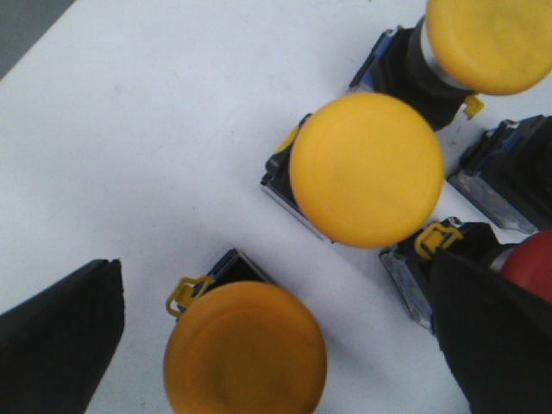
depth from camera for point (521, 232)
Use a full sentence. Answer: The distance from the camera to point (521, 232) is 18.7 cm.
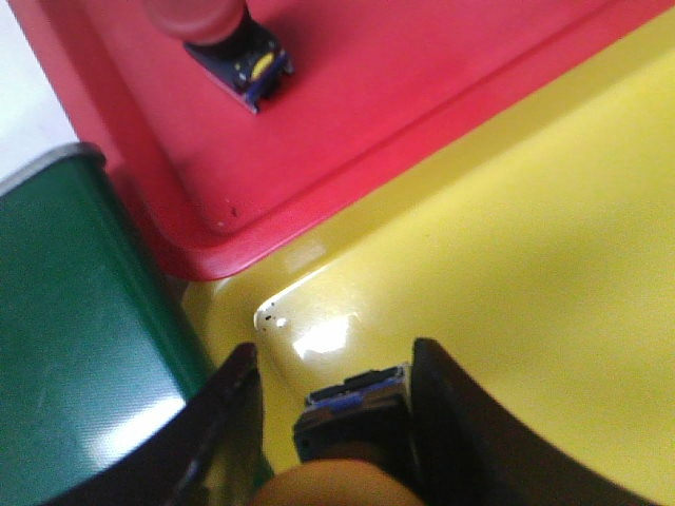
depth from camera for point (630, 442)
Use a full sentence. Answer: The distance from the camera to point (630, 442) is 21.5 cm.
